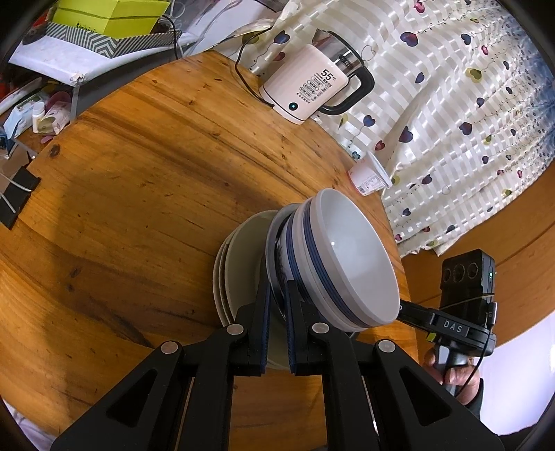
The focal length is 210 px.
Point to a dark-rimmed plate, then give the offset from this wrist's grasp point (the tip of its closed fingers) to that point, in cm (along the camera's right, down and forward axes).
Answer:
(272, 243), offset (-0.2, -2.8, 0.6)

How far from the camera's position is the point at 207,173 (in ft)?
0.705

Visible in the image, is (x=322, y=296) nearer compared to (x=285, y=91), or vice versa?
(x=322, y=296)

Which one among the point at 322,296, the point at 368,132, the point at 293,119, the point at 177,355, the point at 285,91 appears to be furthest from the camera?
the point at 368,132

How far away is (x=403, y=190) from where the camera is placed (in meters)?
0.791

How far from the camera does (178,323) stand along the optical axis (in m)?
0.133

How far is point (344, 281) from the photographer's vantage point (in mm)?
105

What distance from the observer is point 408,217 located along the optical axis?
1.007 m

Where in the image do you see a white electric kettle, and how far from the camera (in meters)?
(308, 94), 0.397 meters

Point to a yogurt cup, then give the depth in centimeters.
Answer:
(369, 173), 50.3 centimeters

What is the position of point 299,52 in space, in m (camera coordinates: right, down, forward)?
(0.053, -0.405, 0.350)

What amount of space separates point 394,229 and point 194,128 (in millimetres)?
1155

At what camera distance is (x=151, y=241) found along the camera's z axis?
5.72 inches

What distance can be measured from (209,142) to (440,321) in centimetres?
31.5

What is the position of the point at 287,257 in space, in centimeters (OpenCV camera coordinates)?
(0.7, 1.5, 12.6)

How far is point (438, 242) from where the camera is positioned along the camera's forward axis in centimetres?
93.4

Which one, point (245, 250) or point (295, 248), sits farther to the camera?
point (245, 250)

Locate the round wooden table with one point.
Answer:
(138,208)

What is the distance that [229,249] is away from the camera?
0.499 ft

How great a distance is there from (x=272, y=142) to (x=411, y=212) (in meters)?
0.982

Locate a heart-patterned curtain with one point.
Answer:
[450,121]

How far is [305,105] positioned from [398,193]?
62.8 cm
